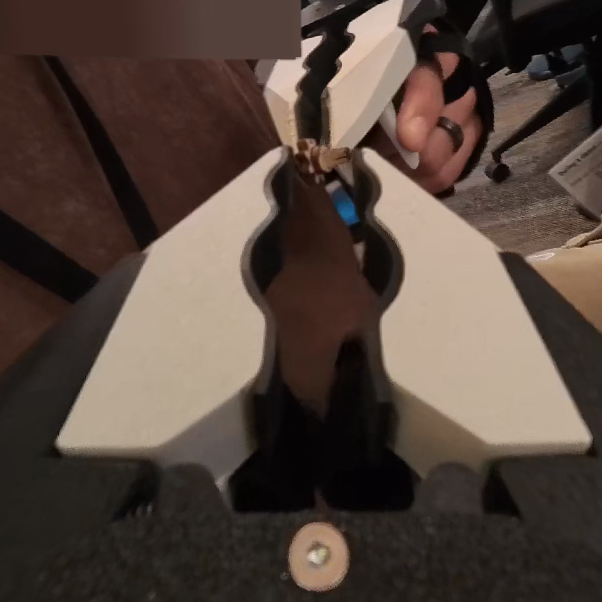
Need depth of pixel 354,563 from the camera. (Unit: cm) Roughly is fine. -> 6 cm.
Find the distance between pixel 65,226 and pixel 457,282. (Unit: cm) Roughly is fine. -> 17 cm.
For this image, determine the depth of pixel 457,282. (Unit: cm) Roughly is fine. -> 9 cm.
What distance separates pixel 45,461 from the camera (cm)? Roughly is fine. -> 7 cm.
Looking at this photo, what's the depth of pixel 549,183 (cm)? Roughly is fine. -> 136 cm.
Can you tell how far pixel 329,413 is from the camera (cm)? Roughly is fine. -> 28 cm.
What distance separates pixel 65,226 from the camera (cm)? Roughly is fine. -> 21 cm.
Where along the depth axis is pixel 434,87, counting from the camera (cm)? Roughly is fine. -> 19 cm.
